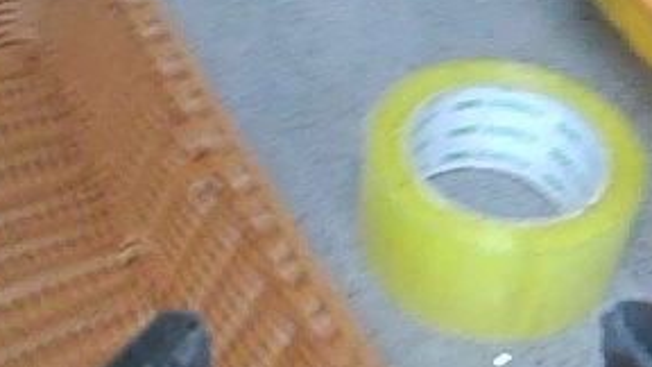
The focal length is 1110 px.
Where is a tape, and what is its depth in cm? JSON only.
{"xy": [485, 277], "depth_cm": 40.0}
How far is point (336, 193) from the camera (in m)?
0.47
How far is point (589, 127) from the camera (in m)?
0.45
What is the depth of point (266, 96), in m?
0.51
